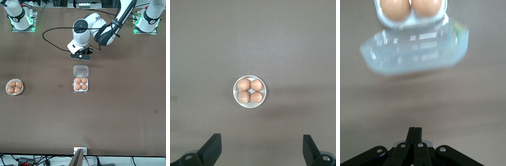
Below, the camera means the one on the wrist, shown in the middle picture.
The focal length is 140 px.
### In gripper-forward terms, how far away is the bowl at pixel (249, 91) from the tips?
About 14.6 in

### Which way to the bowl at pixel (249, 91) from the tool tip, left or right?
Left

